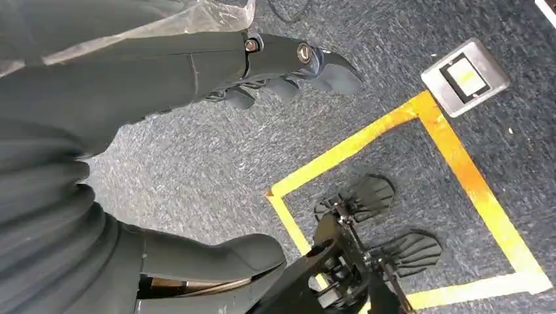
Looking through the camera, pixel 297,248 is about 0.885m away.
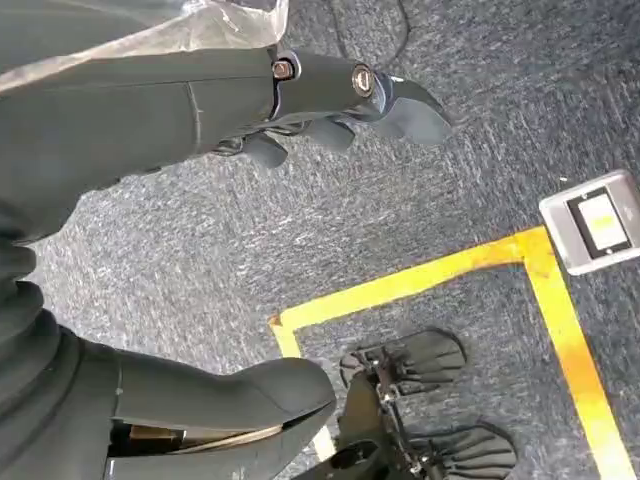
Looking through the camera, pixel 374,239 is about 0.742m away.
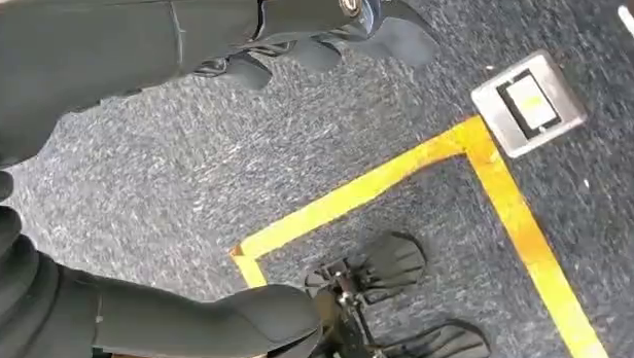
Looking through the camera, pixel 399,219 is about 0.734m away.
